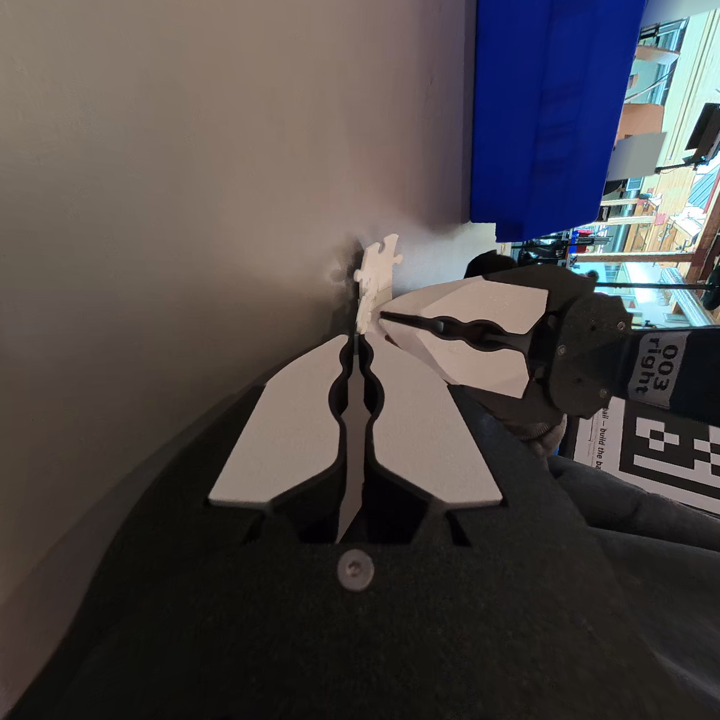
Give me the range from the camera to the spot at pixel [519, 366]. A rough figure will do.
0.17m.
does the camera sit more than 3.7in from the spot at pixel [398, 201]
Yes.
